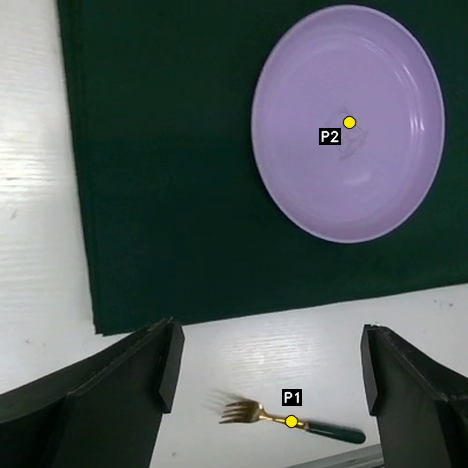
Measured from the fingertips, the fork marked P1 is fourteen inches away.
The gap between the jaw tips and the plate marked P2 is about thirteen inches.
